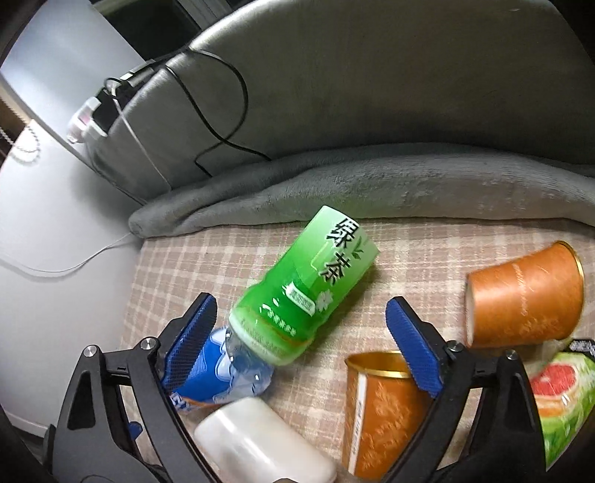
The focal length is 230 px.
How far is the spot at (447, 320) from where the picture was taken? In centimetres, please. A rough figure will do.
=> 14 cm
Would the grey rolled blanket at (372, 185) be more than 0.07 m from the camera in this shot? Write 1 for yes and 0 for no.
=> 1
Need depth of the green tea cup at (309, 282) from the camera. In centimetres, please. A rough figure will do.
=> 15 cm
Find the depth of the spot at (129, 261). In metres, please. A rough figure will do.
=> 0.41 m
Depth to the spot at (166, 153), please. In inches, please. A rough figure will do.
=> 10 in
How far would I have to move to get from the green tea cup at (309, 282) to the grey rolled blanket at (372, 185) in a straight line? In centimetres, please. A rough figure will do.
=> 10 cm
